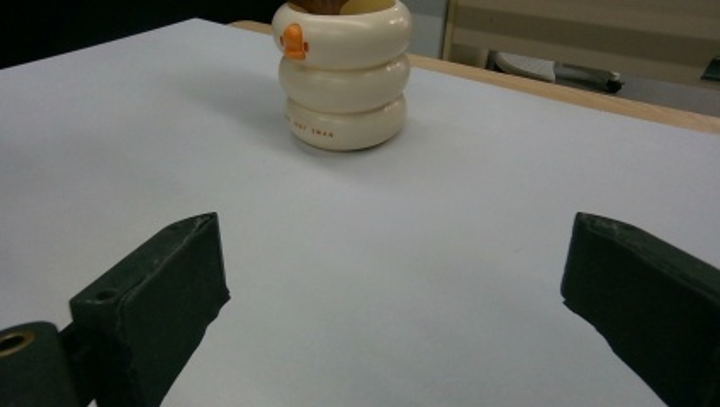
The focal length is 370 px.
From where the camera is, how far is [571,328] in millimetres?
176

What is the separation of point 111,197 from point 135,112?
5.34 inches

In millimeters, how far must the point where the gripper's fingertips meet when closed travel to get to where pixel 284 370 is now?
93

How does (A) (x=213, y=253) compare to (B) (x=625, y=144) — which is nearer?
(A) (x=213, y=253)

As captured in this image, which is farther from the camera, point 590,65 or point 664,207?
point 590,65

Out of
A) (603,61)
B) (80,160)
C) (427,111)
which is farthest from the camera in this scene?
(603,61)

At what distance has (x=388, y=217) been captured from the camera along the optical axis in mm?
237

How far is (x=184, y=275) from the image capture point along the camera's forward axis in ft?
0.239

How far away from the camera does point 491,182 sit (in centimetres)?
26.5

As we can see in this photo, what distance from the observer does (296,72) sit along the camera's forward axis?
0.259 metres

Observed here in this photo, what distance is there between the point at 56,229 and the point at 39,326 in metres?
0.224

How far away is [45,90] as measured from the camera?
392 millimetres

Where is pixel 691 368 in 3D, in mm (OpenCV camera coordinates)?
(58, 29, 64)

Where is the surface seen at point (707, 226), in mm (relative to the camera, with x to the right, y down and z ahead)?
(214, 14, 226)

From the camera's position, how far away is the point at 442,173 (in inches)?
10.73

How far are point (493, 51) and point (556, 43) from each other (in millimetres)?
673

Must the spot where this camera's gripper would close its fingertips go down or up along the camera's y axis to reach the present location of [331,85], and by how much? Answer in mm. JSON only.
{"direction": "up", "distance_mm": 88}

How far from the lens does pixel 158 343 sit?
6.5 cm

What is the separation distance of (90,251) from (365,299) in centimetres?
16.5

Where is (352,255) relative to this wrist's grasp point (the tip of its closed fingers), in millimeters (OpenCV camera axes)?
(-13, 23, 101)

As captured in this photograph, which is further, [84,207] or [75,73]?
[75,73]

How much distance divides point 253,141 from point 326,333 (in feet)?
0.624

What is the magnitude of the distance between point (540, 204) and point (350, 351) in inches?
6.36

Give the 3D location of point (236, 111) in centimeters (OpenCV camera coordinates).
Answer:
(-11.7, -8.8, 35.3)

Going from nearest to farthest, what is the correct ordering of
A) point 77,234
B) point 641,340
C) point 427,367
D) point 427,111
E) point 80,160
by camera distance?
point 641,340 → point 427,367 → point 77,234 → point 80,160 → point 427,111

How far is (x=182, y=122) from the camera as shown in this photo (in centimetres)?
33.6

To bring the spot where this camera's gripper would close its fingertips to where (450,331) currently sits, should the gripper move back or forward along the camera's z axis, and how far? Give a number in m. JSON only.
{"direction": "forward", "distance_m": 0.063}
